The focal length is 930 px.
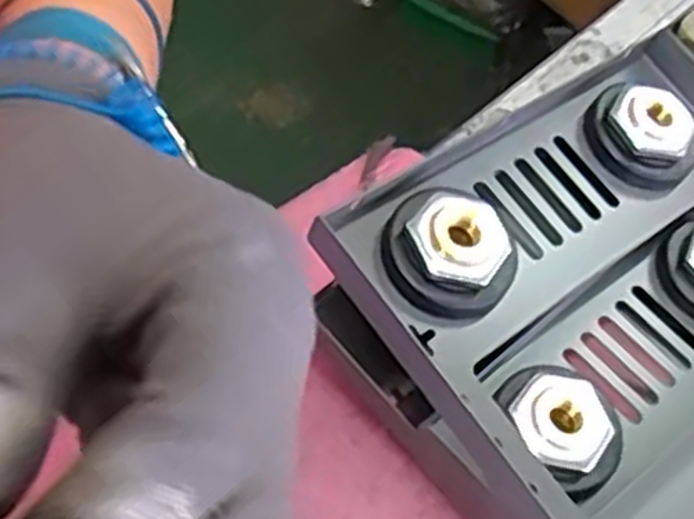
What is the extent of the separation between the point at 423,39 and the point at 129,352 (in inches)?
49.31

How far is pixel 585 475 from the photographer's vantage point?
9.99 inches

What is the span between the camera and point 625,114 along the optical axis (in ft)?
0.961

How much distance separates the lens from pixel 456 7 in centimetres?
132.0

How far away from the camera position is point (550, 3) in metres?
1.298

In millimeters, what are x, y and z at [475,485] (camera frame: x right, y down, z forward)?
(34, 59, 245)

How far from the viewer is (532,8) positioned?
1317mm

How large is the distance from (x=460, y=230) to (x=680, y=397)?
0.090 meters

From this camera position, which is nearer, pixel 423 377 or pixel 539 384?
pixel 423 377

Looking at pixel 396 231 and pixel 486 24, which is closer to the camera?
pixel 396 231

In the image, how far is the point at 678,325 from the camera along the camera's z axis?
29.5 cm

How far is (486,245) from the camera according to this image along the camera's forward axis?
0.253m

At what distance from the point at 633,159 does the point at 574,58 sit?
4.26 inches

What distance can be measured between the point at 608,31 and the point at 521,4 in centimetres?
96.4

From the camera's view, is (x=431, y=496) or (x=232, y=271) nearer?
(x=232, y=271)

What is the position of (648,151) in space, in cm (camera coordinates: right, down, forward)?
(9.5, -3.4, 29.1)

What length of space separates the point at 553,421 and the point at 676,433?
1.80 inches

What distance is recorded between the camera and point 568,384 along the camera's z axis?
0.263 metres

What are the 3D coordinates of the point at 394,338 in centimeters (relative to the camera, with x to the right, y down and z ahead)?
(1.2, 2.0, 23.9)

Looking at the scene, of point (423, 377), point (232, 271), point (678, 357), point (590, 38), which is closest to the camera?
point (232, 271)

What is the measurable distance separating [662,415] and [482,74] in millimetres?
1090

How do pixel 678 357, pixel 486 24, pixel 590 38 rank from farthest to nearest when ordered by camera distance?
pixel 486 24 > pixel 590 38 > pixel 678 357

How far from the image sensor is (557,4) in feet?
4.223
